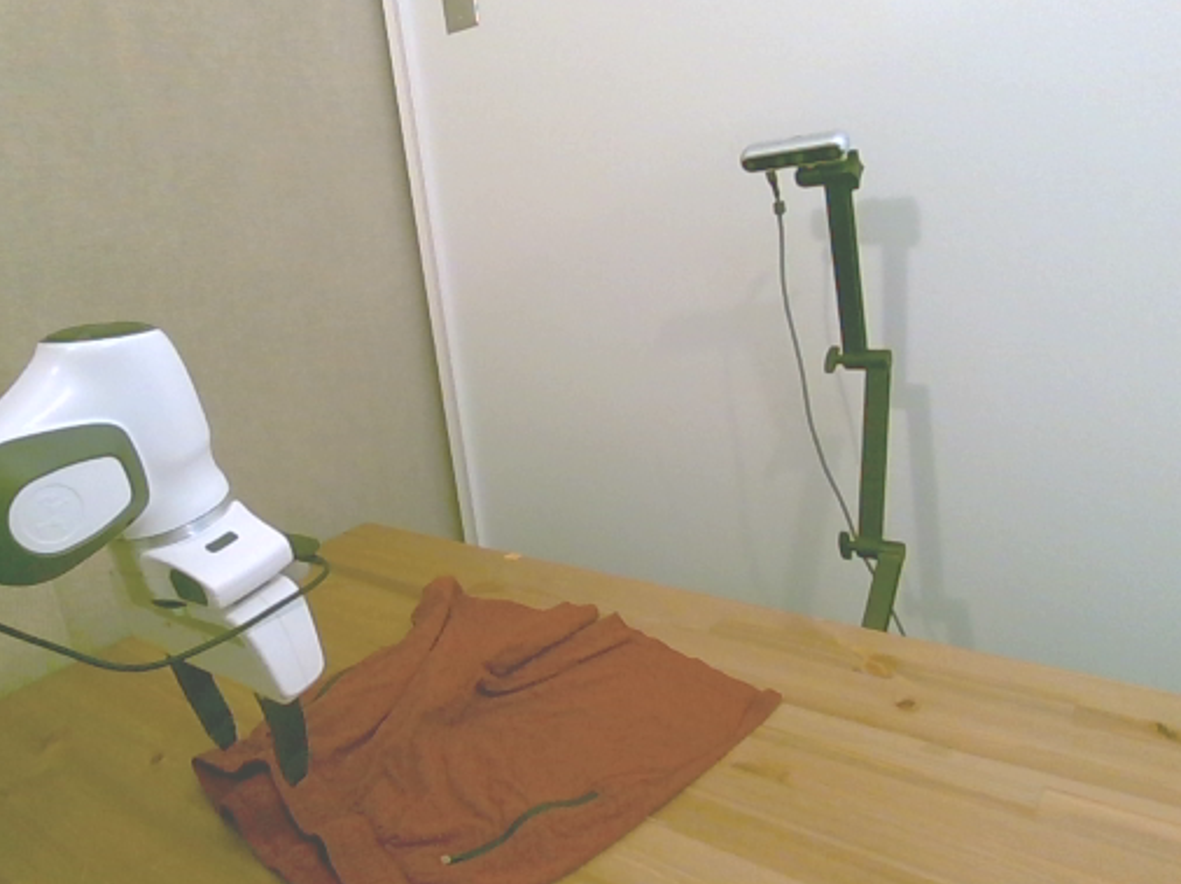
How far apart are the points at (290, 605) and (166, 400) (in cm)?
15.3
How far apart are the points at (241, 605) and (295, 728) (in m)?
0.130
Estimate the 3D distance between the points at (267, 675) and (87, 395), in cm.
21.0
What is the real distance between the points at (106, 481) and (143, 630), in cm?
21.4
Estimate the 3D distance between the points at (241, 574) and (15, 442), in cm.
15.2
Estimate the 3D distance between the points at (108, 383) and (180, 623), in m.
0.195
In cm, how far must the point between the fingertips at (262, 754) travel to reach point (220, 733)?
4.2
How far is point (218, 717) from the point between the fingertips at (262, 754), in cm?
4.7
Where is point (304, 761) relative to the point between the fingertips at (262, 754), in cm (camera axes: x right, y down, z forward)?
3.9, -0.6, -3.0
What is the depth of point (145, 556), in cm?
59.3
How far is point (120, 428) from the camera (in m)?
0.549
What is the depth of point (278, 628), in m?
0.590
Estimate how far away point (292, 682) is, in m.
0.596
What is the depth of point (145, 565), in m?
0.594
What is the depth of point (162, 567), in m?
0.589
